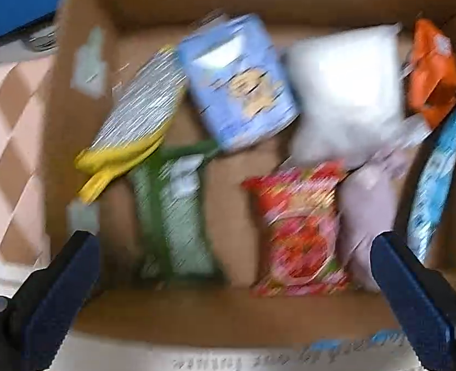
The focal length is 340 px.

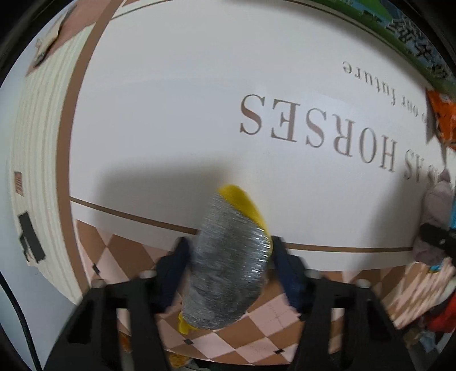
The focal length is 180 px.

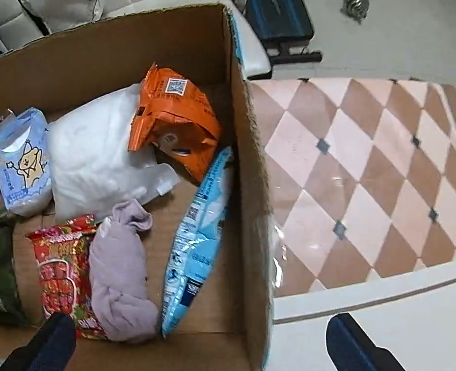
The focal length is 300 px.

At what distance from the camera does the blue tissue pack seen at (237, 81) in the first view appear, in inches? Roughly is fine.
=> approx. 10 inches
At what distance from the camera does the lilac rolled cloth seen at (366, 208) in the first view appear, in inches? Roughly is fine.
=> approx. 9 inches
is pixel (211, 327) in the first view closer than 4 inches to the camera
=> no
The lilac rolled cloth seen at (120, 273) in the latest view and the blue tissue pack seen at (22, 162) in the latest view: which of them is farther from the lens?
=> the blue tissue pack
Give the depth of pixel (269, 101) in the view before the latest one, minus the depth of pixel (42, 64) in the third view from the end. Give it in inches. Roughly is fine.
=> -6 inches
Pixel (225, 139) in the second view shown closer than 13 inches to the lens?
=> yes
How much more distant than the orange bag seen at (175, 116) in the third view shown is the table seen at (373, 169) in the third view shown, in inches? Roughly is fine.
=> approx. 3 inches
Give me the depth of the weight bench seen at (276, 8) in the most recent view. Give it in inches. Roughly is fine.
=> approx. 41 inches
